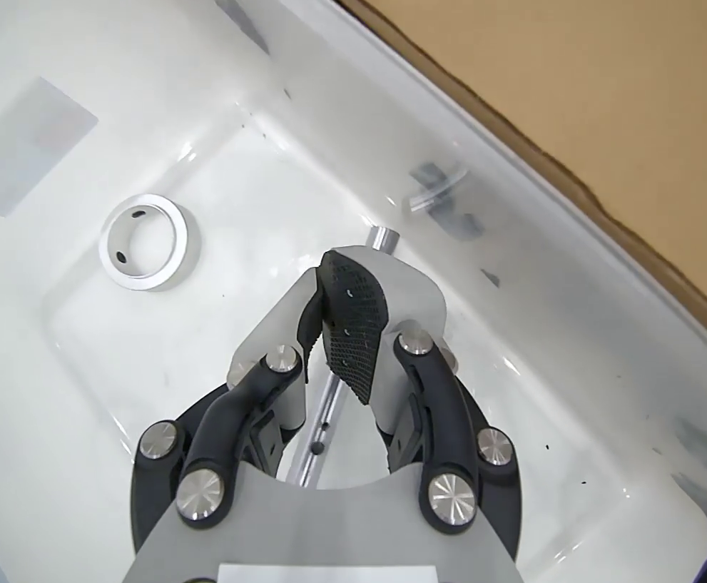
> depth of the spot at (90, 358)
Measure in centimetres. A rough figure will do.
18 centimetres
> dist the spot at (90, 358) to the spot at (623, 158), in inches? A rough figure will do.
10 inches
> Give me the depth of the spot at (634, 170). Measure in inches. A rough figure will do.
4 inches
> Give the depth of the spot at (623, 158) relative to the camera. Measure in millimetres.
108 millimetres
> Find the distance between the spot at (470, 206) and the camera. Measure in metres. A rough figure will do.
0.09 metres
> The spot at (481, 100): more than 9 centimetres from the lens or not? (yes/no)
yes
